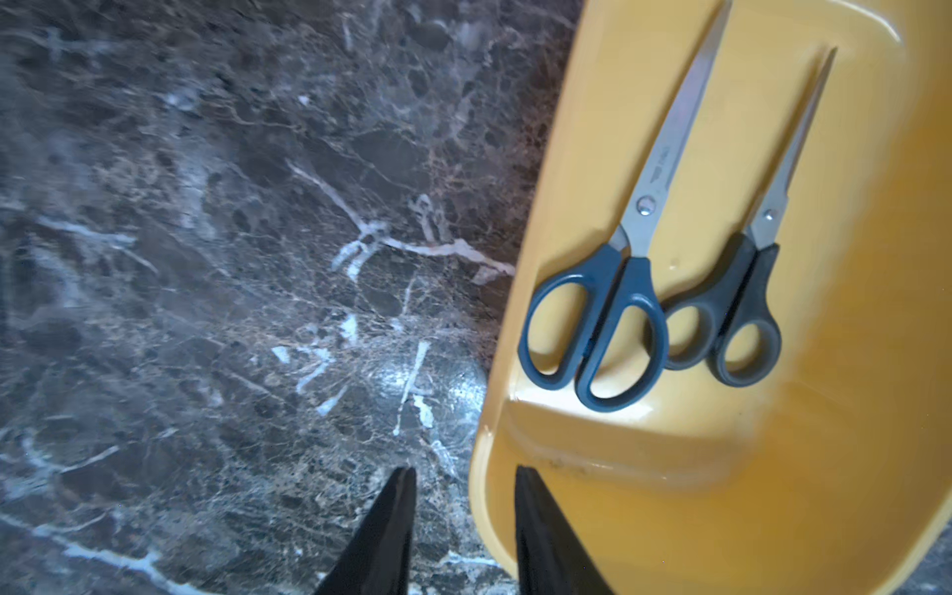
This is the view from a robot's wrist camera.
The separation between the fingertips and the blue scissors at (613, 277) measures 109 mm.
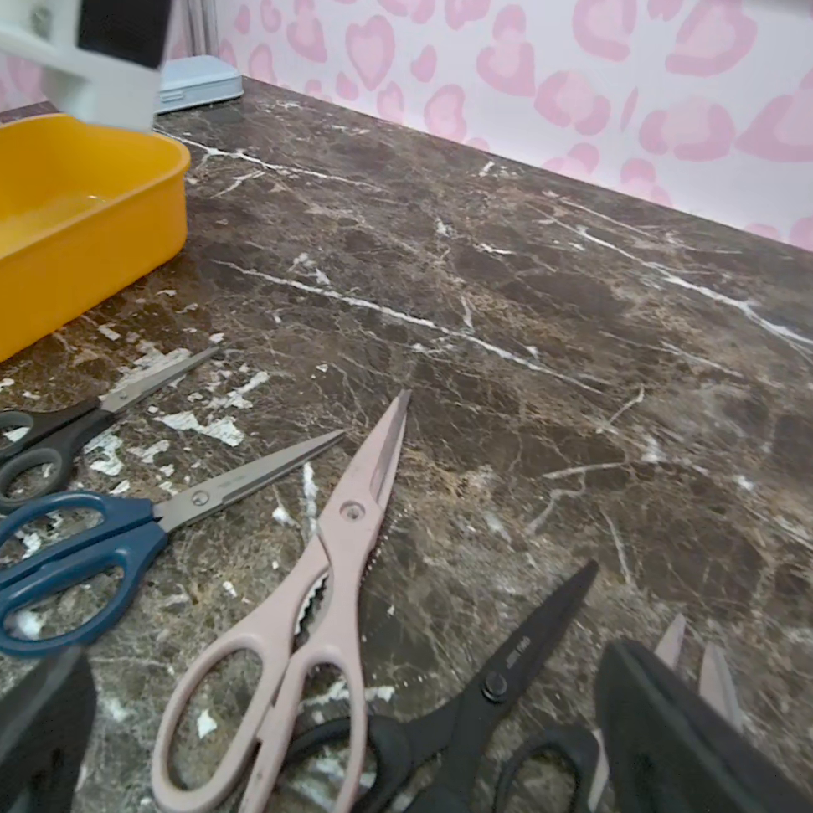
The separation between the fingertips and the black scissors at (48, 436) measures 234 mm.
